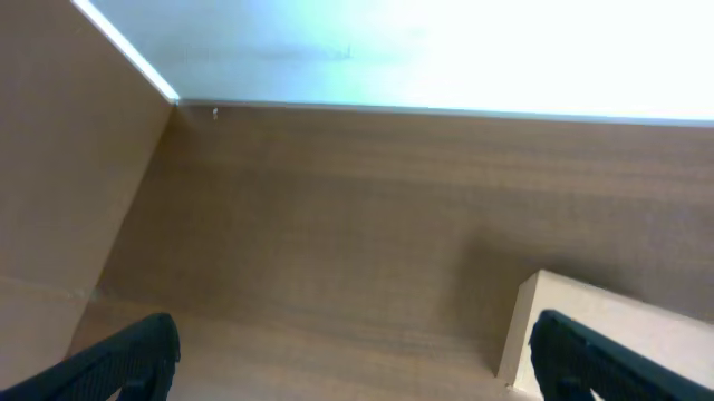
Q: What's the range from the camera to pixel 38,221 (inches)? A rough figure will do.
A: Around 21 inches
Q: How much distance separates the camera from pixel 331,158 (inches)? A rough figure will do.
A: Around 26 inches
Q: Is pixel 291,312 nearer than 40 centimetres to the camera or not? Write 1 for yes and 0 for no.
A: 0
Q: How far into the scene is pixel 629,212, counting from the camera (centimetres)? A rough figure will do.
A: Around 54 centimetres
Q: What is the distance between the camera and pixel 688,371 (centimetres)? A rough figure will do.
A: Around 36 centimetres
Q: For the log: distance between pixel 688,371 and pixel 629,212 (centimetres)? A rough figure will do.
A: Around 25 centimetres
